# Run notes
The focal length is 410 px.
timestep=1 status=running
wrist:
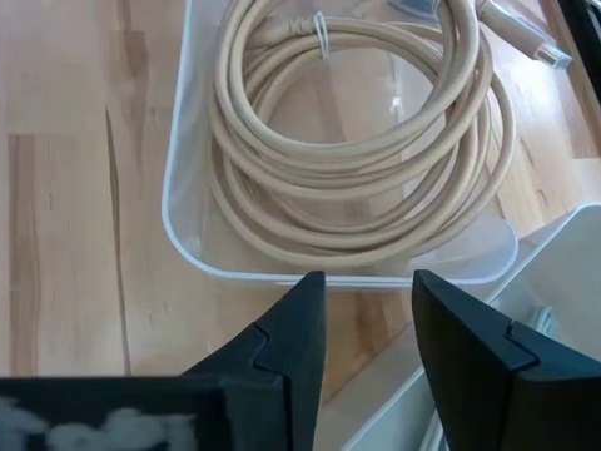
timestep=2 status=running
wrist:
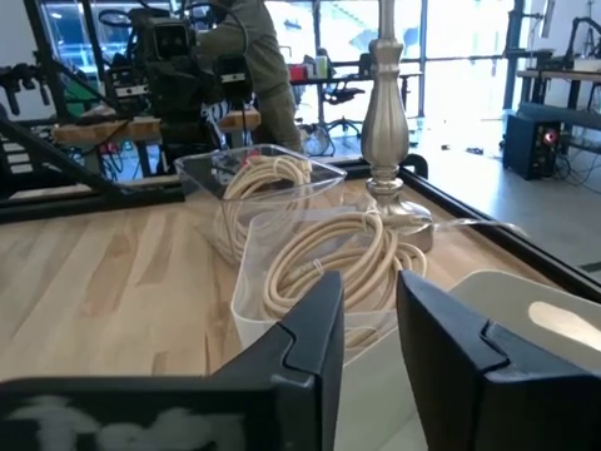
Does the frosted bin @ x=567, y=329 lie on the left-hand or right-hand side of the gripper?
right
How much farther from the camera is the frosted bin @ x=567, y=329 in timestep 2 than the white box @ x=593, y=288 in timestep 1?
6 centimetres
